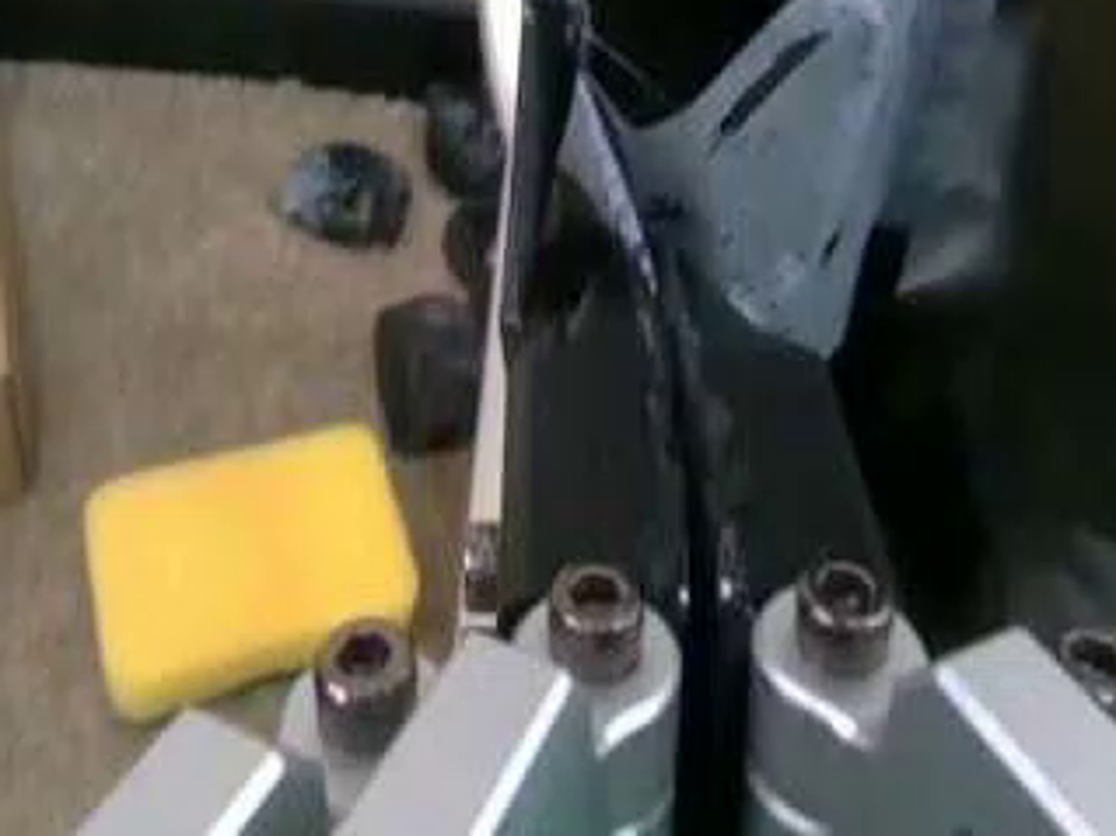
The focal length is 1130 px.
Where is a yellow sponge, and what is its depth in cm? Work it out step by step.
Position in the image: (250, 561)
Edge pixels: (92, 611), (400, 517)
Apparent size = √((400 - 92)² + (611 - 517)²) = 322 px
Real size ≈ 11.4 cm
Distance = focal length × real size / apparent size = 1130 × 11.4 / 322 = 40.0 cm
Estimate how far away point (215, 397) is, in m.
0.483
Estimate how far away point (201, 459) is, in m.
0.437
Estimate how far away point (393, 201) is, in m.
0.562
